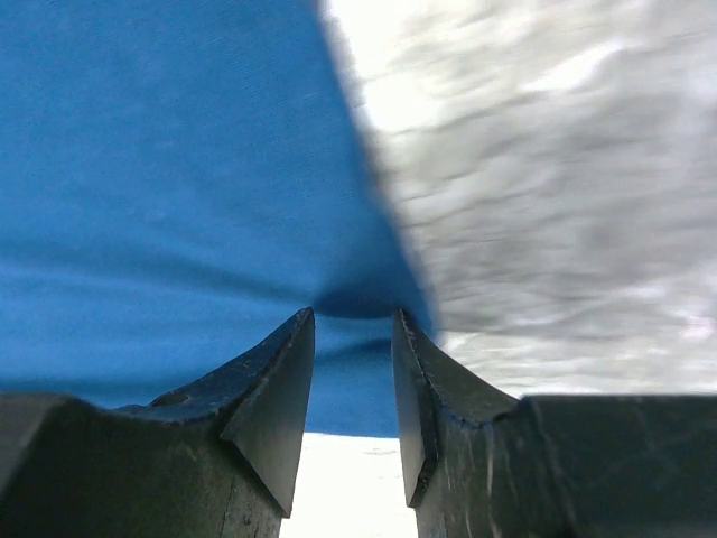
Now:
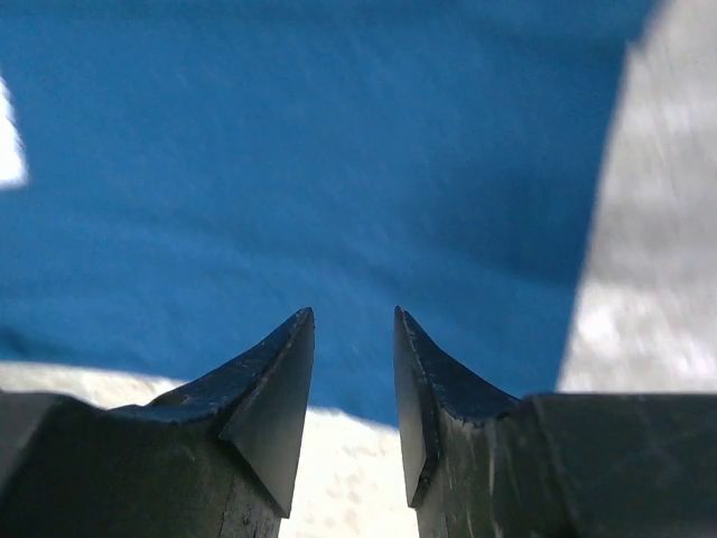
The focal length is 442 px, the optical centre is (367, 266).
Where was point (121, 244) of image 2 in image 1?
out of view
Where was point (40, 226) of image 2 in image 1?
out of view
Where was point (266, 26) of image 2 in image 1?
out of view
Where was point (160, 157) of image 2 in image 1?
out of view
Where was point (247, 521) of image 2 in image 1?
on the gripper
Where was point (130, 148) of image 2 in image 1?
out of view
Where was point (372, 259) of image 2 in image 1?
[130, 244]
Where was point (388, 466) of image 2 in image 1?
hidden
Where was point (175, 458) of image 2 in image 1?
on the gripper
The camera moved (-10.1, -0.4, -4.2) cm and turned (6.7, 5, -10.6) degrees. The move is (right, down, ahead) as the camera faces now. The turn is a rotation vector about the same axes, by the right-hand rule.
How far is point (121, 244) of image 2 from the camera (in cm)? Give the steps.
Same point in image 1: out of view, so can't triangulate
Estimated depth ≈ 22.4 cm
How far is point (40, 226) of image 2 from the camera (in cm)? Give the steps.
Same point in image 1: out of view, so can't triangulate
Estimated depth ≈ 23.2 cm
